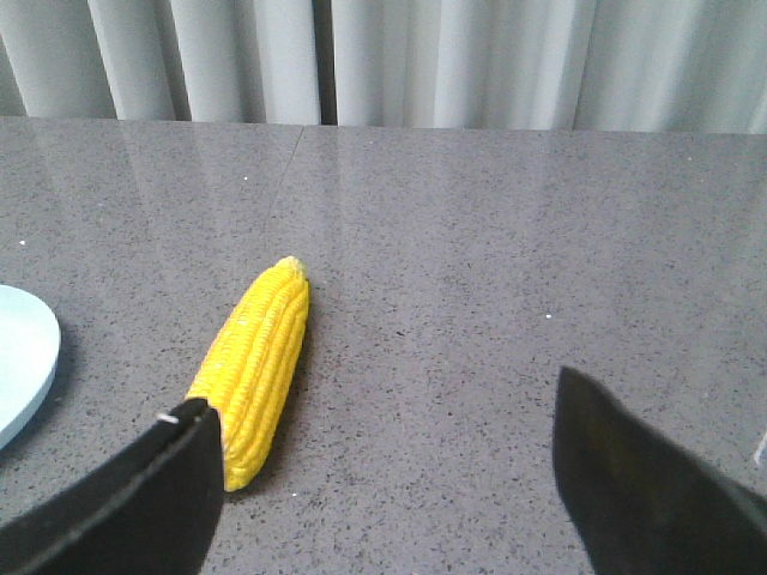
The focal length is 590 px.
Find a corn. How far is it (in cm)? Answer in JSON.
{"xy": [243, 377], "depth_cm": 30.5}
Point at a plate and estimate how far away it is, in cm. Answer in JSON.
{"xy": [30, 336], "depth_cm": 38.0}
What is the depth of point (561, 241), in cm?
49.6
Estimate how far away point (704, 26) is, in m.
0.630
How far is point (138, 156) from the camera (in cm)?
62.6
